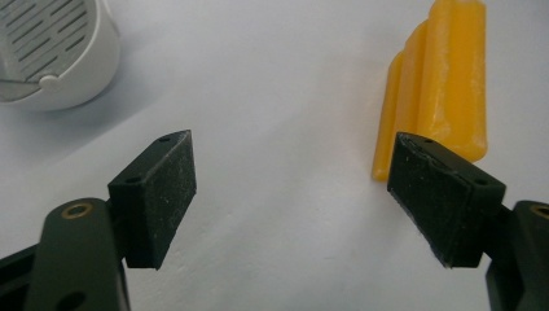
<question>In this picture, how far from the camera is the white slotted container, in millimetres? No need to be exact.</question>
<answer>I'd say 169 mm.</answer>
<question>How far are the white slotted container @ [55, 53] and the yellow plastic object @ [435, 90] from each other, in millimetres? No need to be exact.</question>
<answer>Roughly 220 mm.</answer>
